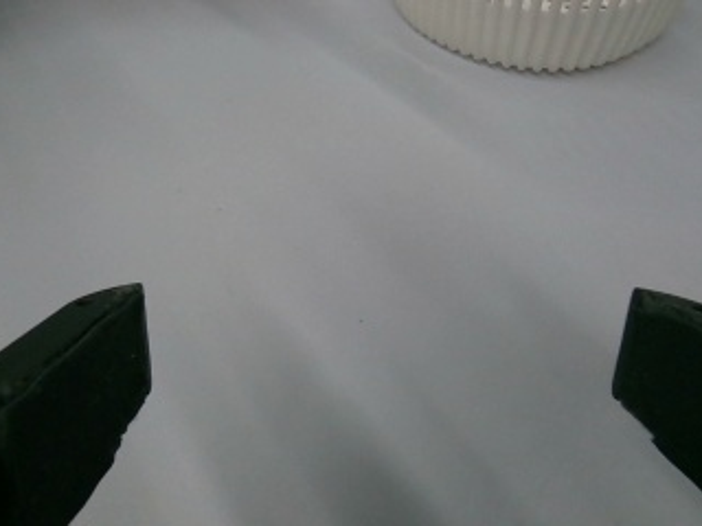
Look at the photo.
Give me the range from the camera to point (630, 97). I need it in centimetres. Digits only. 21.6
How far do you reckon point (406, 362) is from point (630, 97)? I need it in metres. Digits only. 0.162
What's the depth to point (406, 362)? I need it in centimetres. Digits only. 15.4
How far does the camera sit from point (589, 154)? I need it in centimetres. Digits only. 19.9
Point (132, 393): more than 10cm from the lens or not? nope
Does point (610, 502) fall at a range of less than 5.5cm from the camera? nope
